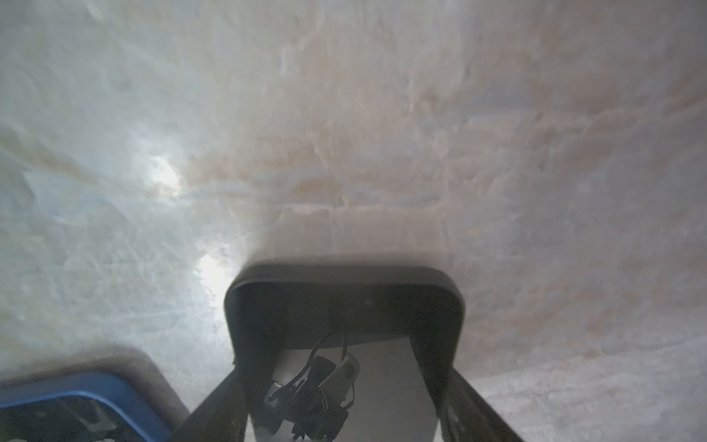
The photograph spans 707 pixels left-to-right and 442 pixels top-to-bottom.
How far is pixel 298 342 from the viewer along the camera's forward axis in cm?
8.0

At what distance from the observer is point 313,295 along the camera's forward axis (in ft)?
0.241

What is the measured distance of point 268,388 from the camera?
0.086 meters

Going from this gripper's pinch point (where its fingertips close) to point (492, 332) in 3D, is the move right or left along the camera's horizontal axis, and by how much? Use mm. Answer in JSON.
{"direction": "right", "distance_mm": 51}

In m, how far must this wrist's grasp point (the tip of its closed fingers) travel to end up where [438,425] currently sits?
0.044

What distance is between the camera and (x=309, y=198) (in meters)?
0.066

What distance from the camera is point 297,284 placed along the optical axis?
0.072 meters

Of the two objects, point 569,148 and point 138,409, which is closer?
point 569,148

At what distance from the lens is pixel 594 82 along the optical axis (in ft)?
0.184

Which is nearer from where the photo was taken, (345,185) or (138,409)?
(345,185)

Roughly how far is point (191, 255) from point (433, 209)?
0.070m

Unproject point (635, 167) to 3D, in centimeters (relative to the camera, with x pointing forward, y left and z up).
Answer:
(6.4, -7.5, 1.5)

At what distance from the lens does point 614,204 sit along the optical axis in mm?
67

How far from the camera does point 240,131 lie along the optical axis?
59 millimetres

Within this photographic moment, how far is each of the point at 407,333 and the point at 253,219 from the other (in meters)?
0.058

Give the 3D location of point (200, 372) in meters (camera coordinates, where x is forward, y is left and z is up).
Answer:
(0.091, 0.053, -0.049)

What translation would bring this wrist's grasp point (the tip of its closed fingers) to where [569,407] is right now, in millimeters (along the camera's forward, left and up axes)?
(6, -93, -19)

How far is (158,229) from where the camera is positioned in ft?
0.225

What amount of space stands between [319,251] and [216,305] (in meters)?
0.038

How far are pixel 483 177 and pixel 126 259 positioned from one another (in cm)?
10.3

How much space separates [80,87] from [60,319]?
7.1 centimetres

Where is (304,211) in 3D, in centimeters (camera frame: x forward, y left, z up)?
(6.7, 1.1, 0.4)

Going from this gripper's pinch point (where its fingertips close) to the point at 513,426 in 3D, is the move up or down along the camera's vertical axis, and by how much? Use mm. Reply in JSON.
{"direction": "down", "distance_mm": 29}

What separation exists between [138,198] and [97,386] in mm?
67
